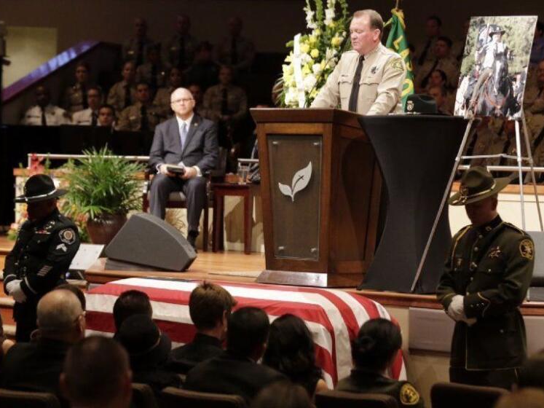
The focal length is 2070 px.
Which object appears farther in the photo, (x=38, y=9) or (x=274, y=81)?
(x=38, y=9)

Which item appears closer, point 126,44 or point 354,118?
point 354,118

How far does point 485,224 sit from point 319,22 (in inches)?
143

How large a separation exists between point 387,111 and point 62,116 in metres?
13.8

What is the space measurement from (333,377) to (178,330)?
948mm

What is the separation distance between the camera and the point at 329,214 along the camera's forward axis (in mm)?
9795

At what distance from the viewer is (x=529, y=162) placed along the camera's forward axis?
1066 centimetres

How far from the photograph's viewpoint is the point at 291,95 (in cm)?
1166

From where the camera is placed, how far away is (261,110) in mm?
9961

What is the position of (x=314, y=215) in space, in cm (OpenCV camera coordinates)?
(21, 5, 990)

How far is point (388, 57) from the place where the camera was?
1065cm

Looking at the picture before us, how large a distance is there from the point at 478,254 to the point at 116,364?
3.70 metres

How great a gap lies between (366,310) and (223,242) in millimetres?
7417

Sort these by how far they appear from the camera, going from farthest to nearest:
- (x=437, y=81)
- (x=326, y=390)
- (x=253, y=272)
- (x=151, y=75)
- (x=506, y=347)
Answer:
(x=151, y=75)
(x=437, y=81)
(x=253, y=272)
(x=506, y=347)
(x=326, y=390)

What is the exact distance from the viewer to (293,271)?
1000 cm

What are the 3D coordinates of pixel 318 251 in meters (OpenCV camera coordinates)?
(0.22, 0.23, 9.90)

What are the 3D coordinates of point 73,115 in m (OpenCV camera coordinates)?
(-2.24, -1.00, 23.44)

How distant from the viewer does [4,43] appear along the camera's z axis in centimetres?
2119

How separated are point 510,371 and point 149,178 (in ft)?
26.9

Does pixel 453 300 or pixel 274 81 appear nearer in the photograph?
pixel 453 300

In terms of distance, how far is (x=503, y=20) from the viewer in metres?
10.6

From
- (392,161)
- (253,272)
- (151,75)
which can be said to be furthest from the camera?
(151,75)

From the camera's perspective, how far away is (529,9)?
2330cm
